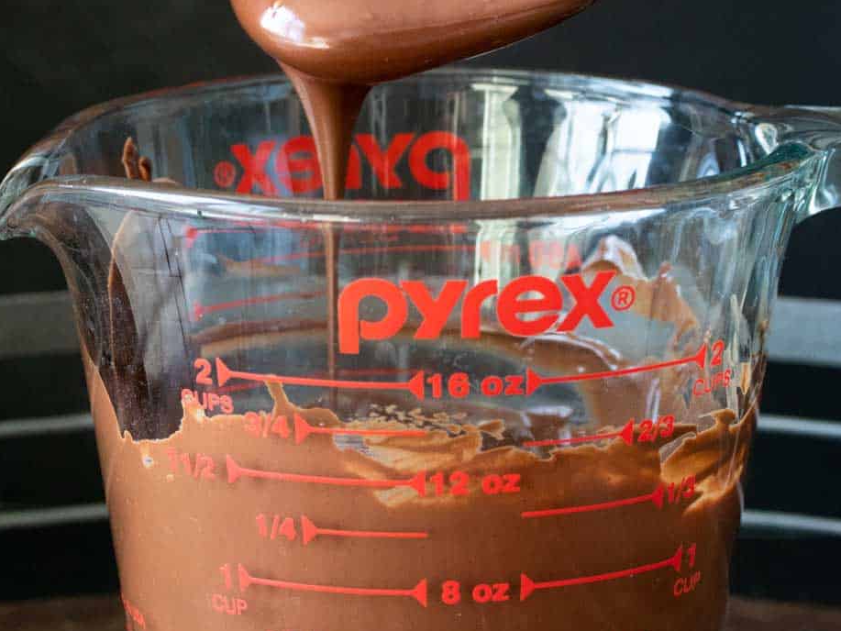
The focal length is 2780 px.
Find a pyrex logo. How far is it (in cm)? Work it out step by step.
Location: (470, 299)
Edges: (337, 312), (632, 295)
Apparent size = √((632 - 337)² + (312 - 295)²) = 295 px
True size ≈ 4.3 cm
Distance = focal length × true size / apparent size = 2780 × 4.3 / 295 = 40.5 cm
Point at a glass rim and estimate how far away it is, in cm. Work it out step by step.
Location: (392, 208)
Edges: (3, 182), (814, 155)
Apparent size = √((814 - 3)² + (182 - 155)²) = 811 px
True size ≈ 11.8 cm
Distance = focal length × true size / apparent size = 2780 × 11.8 / 811 = 40.4 cm
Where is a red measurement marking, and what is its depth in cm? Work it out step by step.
Location: (318, 380)
Edges: (215, 373), (424, 388)
Apparent size = √((424 - 215)² + (388 - 373)²) = 210 px
True size ≈ 3.0 cm
Distance = focal length × true size / apparent size = 2780 × 3.0 / 210 = 39.7 cm
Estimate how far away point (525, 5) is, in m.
0.44
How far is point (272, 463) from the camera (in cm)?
40.9
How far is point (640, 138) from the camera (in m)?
0.47
